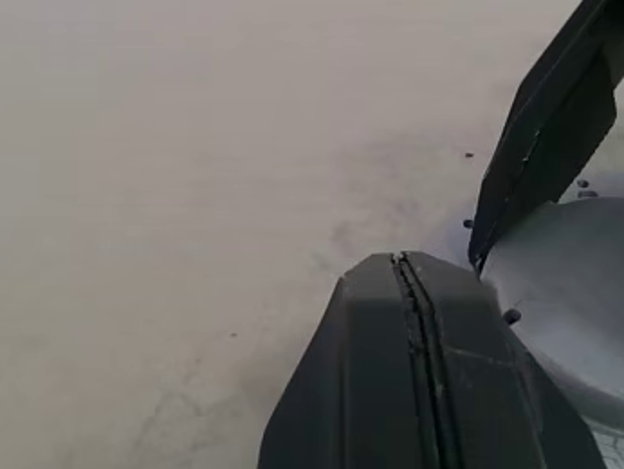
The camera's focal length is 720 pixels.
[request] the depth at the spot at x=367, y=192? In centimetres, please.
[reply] About 23.8 centimetres from the camera.
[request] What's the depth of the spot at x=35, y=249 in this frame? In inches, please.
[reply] Roughly 9.2 inches from the viewpoint.
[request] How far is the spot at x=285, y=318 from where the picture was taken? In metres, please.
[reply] Close to 0.193 metres.
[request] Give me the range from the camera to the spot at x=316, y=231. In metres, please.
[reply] Maybe 0.224 metres.
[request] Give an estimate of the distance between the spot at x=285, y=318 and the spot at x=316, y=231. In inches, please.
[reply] I get 1.6 inches.
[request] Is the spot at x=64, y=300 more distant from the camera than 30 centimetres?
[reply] no
